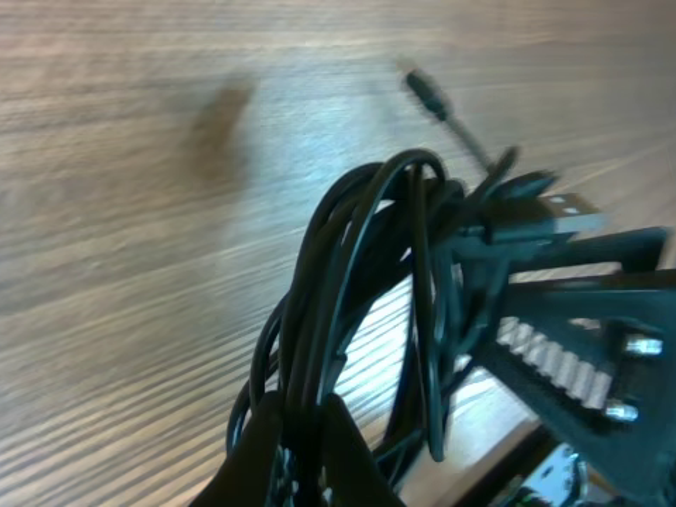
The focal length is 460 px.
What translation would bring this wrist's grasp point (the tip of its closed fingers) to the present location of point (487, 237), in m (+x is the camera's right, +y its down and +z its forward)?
(0.054, -0.039, 0.051)

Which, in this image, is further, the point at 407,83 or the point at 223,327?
the point at 407,83

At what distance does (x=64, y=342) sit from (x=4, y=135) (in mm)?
82

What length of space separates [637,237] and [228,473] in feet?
0.619

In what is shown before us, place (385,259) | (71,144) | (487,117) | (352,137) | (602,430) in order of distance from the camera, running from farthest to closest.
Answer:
(487,117) > (352,137) > (71,144) > (602,430) > (385,259)

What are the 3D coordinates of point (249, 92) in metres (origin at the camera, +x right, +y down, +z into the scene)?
(-0.042, -0.076, 0.214)

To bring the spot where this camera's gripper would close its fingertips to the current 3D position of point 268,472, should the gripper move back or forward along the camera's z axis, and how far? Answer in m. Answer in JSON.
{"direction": "back", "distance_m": 0.033}

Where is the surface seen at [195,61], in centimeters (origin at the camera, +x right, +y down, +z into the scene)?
(-6.3, -8.4, 19.5)

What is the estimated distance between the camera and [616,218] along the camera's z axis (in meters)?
0.498

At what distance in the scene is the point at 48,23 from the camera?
15.9 centimetres

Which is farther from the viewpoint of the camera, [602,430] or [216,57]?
[216,57]

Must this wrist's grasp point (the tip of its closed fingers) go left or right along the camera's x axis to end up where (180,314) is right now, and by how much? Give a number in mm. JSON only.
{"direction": "left", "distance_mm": 65}

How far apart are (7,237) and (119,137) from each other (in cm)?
5.7

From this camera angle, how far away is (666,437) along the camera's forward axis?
12.8 cm

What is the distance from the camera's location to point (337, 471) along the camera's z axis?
64 millimetres

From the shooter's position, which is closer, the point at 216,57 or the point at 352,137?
the point at 216,57

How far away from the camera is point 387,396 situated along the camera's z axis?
309 millimetres

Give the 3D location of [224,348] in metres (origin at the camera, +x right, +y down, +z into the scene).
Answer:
(-0.057, 0.047, 0.224)

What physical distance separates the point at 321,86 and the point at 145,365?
6.44 inches

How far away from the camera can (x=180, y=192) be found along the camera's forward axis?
0.200 meters

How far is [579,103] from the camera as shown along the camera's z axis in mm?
415

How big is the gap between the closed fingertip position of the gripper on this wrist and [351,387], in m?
0.197

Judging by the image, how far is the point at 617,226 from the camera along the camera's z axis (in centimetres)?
50.2

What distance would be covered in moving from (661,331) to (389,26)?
0.212m

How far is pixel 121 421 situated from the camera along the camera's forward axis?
19.6 cm

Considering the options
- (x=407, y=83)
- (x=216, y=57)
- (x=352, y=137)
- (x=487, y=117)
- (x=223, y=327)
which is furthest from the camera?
(x=487, y=117)

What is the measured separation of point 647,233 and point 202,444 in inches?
8.64
